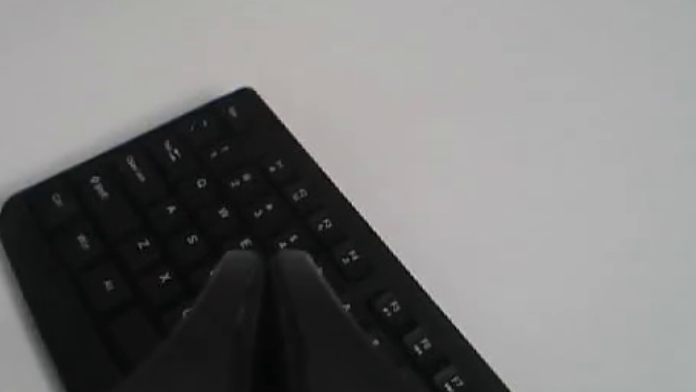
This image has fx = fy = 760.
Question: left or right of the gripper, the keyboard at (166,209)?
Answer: Left, as far as I can tell.

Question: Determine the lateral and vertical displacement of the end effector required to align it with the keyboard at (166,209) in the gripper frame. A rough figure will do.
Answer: The gripper should go 4cm to the left and 8cm down.

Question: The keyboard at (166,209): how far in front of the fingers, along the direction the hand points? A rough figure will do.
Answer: 21cm.

